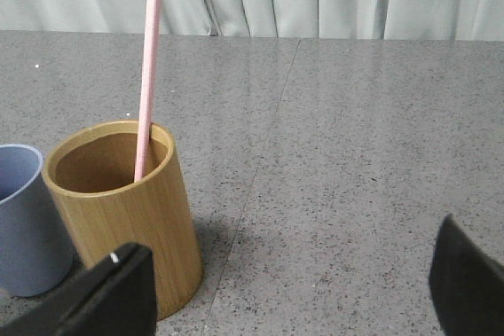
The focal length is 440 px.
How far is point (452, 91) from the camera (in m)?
0.580
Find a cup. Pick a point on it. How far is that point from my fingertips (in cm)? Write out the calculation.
Where the fingertips would meet: at (292, 270), depth ≈ 11.7 cm
Cup: at (36, 247), depth ≈ 32.5 cm
Forward = object depth − fingertip depth = 32.5 − 11.7 = 20.8 cm
Right of the fingertips ≈ -18.3 cm
Down from the fingertips ≈ 3.9 cm
Distance = √(forward² + right² + down²) = √(20.8² + (-18.3)² + 3.9²) = 28.0 cm
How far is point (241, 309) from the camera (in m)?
0.334
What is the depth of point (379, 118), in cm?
53.8
